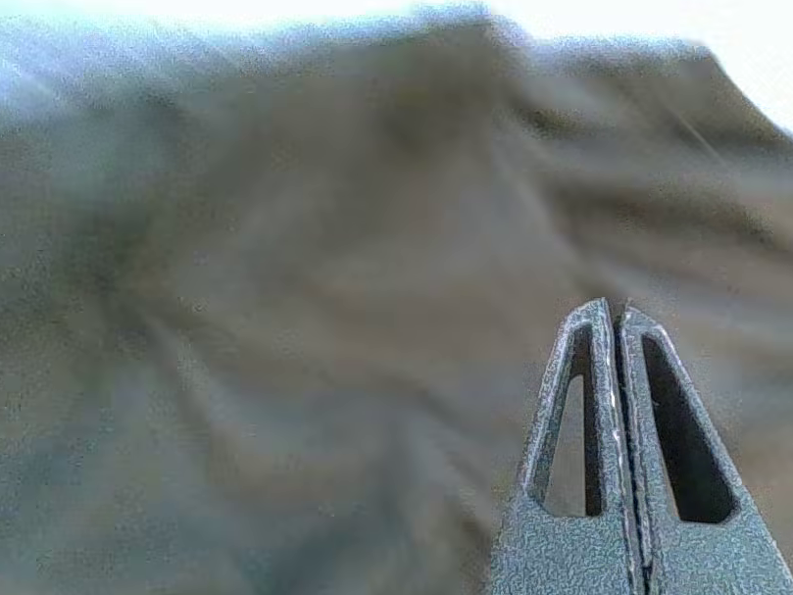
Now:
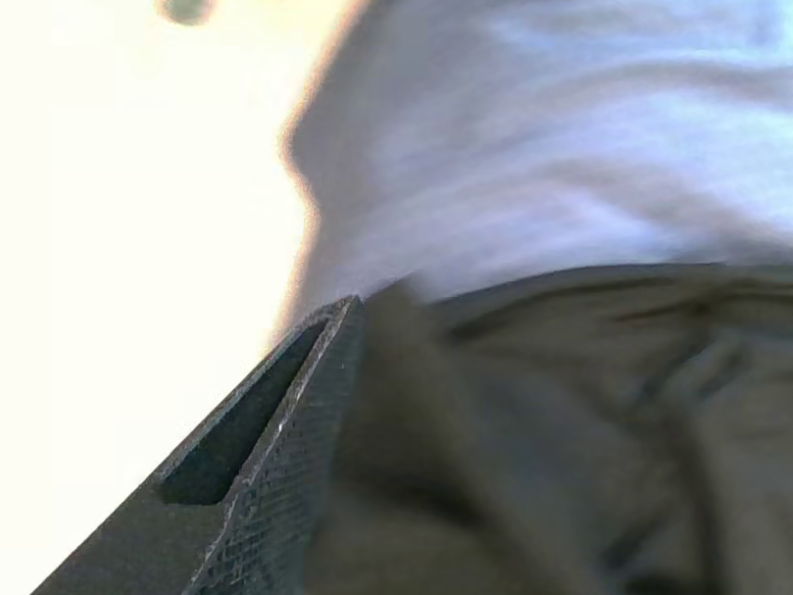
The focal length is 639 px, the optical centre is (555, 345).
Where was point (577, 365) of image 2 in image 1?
out of view
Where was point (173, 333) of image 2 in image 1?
out of view
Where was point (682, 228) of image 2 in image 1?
out of view
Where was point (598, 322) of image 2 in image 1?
out of view
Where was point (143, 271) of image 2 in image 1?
out of view
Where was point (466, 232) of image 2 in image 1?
out of view
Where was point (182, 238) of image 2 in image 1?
out of view
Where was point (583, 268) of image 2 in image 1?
out of view
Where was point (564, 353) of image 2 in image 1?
out of view
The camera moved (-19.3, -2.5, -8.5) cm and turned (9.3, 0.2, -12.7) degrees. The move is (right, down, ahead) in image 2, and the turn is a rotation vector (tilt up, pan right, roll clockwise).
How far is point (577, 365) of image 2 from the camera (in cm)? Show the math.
Same point in image 1: out of view, so can't triangulate
Depth by eye ~ 22.9 cm
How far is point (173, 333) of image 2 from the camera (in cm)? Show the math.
Same point in image 1: out of view, so can't triangulate
Depth by eye ~ 21.6 cm
